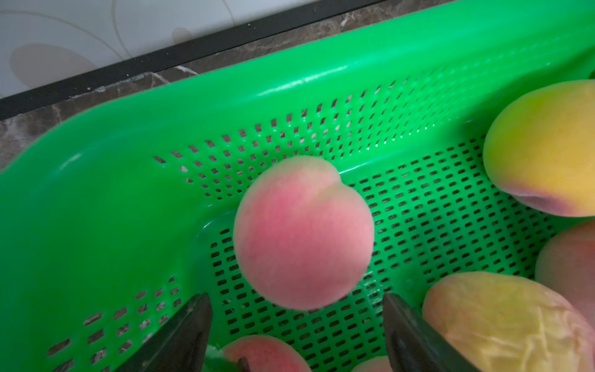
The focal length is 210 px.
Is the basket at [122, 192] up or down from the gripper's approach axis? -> up
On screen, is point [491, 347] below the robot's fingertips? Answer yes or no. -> yes
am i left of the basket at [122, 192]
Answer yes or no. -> no
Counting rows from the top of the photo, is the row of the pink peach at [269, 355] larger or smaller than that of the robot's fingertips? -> larger
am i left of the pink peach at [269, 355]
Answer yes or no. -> no
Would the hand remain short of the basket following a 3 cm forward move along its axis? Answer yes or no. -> no
